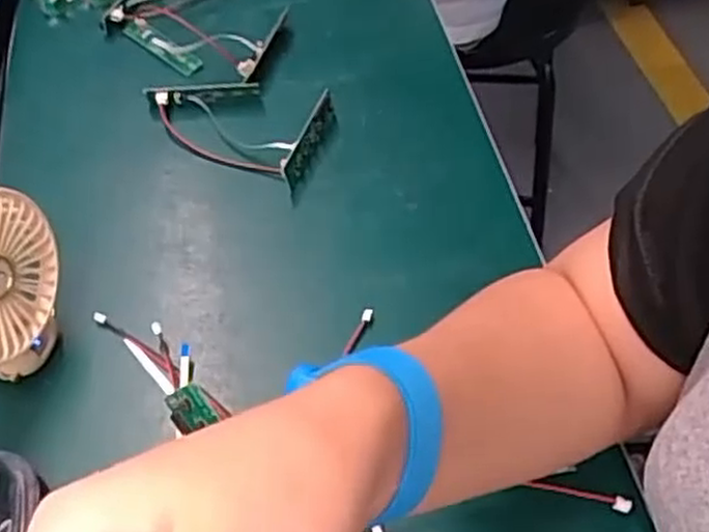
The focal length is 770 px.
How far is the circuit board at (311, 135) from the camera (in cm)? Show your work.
Endpoints: (332, 101), (285, 181)
Physical size ≈ 6.3 cm
Size in pixels = √((332 - 285)² + (181 - 101)²) = 93 px
Distance = focal length · physical size / size in pixels = 770 · 6.3 / 93 = 52.2 cm
